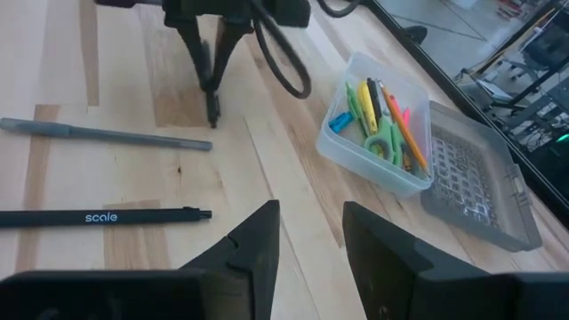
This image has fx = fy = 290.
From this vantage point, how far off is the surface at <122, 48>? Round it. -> 31 centimeters
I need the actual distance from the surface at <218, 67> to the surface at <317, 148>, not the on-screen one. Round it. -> 14 centimeters
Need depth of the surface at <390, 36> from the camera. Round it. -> 65 centimeters
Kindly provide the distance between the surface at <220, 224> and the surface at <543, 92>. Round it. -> 387 centimeters
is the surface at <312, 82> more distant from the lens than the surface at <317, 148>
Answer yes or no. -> yes
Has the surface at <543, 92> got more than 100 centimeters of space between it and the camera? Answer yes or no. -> yes
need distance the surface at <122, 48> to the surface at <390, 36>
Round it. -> 56 centimeters
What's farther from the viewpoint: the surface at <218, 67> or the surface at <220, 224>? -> the surface at <218, 67>
